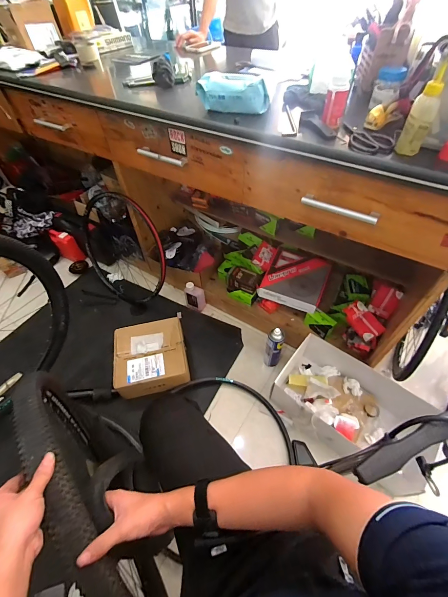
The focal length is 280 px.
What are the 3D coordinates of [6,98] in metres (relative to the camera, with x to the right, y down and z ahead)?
(-0.972, -0.893, 1.241)

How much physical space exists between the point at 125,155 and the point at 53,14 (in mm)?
827

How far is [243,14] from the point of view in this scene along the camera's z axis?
1526 mm

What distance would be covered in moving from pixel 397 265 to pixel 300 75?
731 millimetres

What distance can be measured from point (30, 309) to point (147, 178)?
0.933m

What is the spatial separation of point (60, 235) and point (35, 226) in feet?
0.579

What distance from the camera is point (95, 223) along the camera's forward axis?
57.49 inches

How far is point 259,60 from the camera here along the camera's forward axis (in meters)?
1.000

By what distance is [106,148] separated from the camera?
109.2 centimetres

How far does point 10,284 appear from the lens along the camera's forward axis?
1.674 meters

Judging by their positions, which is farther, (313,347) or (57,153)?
(57,153)

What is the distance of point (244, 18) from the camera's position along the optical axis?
5.041 ft

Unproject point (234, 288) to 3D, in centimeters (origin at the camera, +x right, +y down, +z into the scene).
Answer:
(4.8, -4.4, 128.3)

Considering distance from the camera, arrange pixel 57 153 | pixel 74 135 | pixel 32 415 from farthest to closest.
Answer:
pixel 57 153, pixel 74 135, pixel 32 415

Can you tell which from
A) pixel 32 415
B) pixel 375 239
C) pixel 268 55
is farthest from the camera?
pixel 268 55

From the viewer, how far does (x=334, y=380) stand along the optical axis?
1145mm

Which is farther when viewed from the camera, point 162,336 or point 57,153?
point 57,153

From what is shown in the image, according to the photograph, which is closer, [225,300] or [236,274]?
[236,274]

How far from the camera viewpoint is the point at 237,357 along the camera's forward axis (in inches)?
50.23

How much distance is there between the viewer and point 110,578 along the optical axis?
1.294 feet

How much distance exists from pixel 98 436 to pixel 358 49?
1437 mm

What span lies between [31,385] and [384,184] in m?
0.847

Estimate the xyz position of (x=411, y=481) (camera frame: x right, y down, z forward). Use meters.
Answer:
(0.539, 0.526, 0.802)
